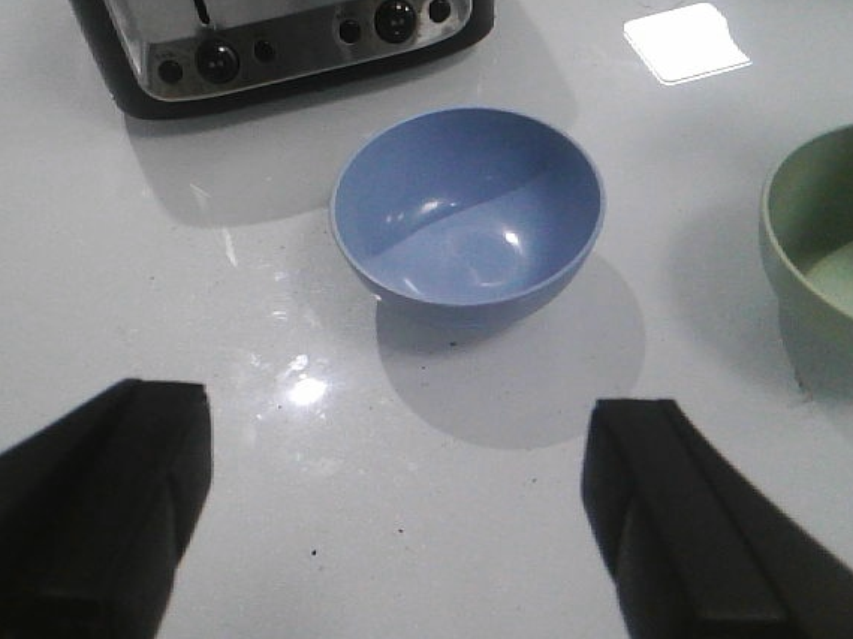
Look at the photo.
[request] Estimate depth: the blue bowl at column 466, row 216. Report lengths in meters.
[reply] Somewhere near 0.421 meters.
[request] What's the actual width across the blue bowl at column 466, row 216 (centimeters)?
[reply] The blue bowl at column 466, row 216: about 13.3 centimeters.
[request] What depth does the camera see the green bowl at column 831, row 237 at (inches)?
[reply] Its depth is about 14.9 inches.
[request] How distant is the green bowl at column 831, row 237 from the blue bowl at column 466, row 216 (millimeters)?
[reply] Estimated: 188 millimeters.
